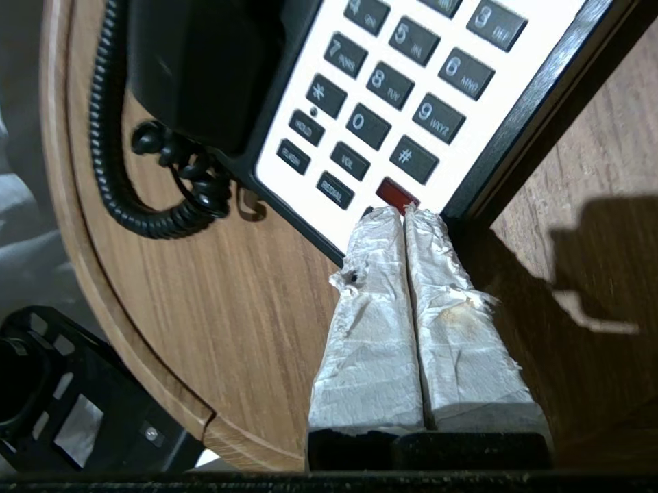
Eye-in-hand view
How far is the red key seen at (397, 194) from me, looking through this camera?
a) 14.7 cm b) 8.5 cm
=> a)
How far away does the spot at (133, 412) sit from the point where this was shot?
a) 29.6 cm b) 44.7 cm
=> b)
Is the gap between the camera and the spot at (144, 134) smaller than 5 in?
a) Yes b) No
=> b)
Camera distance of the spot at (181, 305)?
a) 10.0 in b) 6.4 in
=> a)
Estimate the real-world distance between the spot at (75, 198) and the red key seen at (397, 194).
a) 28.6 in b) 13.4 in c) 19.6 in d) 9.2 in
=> d)
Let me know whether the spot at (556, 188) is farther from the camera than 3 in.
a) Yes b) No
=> a)
